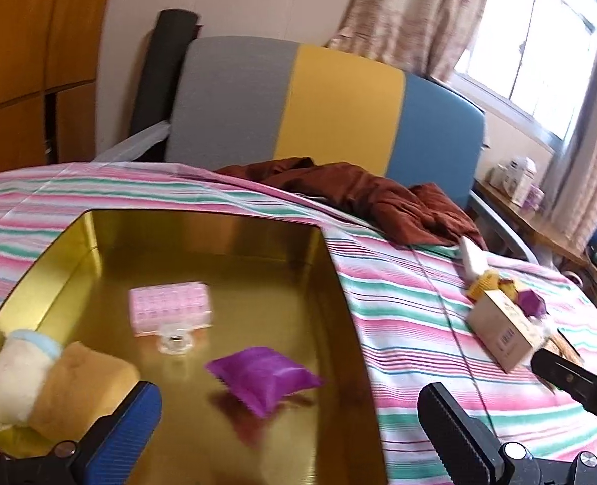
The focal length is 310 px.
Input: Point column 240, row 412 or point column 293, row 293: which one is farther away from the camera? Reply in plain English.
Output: That's point column 293, row 293.
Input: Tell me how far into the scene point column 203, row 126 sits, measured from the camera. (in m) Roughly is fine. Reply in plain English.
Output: 0.97 m.
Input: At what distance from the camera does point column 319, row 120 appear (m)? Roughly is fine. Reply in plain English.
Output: 0.98 m.
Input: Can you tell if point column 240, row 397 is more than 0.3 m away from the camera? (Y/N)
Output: N
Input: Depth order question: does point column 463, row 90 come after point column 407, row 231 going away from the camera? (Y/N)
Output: Y
